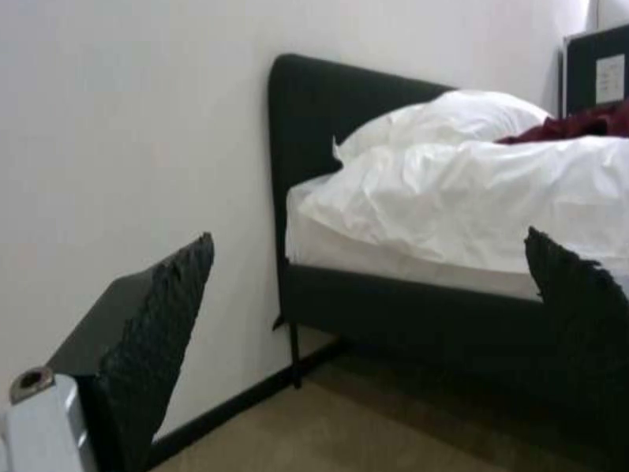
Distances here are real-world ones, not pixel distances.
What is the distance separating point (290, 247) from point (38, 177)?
65.9cm

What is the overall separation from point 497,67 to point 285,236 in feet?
6.535

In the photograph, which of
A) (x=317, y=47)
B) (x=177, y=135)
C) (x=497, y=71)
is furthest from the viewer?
(x=497, y=71)

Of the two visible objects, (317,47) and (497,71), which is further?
(497,71)

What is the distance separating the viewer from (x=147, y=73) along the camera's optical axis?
100.9cm

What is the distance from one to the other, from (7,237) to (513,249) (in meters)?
1.013

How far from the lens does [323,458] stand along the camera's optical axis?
0.977 metres

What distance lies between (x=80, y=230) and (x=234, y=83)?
0.514 metres

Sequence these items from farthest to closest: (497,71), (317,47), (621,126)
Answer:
1. (497,71)
2. (317,47)
3. (621,126)

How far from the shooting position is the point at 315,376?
1.363 meters

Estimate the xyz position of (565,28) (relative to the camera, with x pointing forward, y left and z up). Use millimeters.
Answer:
(3646, -2451, 1525)

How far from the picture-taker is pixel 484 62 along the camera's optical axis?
238.3 centimetres

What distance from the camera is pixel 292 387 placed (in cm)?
131.5

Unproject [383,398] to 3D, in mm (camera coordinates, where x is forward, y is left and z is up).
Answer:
(1185, -215, -380)

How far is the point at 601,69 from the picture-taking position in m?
3.235

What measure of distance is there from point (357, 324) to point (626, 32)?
3.537 metres

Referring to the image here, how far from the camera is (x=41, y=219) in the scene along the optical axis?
0.869m

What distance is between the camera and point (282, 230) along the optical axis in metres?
1.293

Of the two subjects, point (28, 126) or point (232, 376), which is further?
point (232, 376)

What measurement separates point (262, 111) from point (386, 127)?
0.397 m

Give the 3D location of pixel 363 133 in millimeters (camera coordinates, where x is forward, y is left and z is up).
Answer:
(1302, -167, 257)

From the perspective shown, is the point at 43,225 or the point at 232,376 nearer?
the point at 43,225

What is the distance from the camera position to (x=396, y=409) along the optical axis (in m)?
1.123
